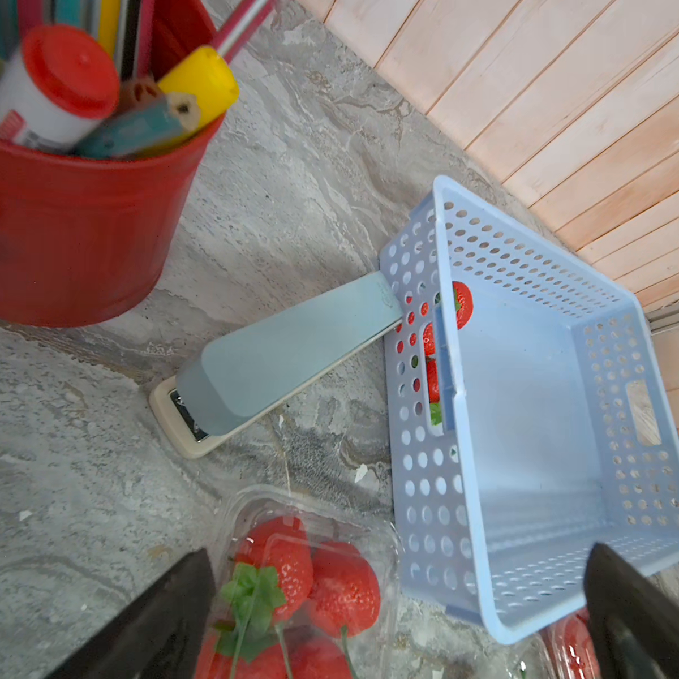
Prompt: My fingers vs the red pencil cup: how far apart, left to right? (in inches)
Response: 4.1 in left

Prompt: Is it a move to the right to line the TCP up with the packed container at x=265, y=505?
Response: Nope

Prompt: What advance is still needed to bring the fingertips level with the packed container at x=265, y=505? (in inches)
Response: Approx. 3.3 in

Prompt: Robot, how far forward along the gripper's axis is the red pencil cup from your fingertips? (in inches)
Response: Approx. 2.1 in

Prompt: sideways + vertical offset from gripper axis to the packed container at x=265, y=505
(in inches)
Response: 2.8 in left / 3.0 in down

